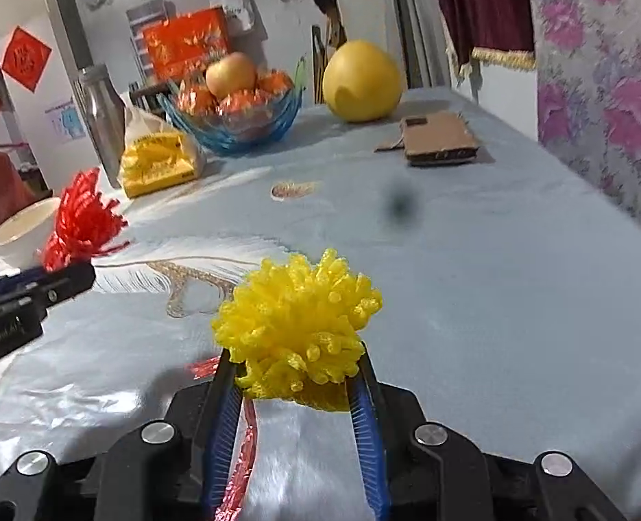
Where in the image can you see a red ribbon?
(236, 475)

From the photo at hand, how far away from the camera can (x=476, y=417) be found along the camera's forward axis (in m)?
0.198

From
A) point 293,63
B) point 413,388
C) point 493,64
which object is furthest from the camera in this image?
point 293,63

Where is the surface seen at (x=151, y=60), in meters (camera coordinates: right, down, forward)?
(-0.910, -1.088, 1.988)

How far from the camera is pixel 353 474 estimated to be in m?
0.189

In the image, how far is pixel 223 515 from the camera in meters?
0.181

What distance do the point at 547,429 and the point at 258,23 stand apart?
2.594m

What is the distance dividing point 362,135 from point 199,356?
435 millimetres

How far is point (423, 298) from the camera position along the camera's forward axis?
0.286 metres

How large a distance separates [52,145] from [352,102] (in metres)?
2.531

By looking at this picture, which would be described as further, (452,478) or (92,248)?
(92,248)

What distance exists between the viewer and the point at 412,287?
0.976 ft

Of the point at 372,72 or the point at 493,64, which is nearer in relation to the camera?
the point at 372,72

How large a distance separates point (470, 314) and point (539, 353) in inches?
2.20

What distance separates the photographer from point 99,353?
0.990ft

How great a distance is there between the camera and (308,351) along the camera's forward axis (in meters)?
0.108

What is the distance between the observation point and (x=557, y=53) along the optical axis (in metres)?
0.553

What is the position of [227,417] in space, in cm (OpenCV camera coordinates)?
(-2.2, 3.7, 9.4)

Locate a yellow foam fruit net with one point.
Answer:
[298,324]
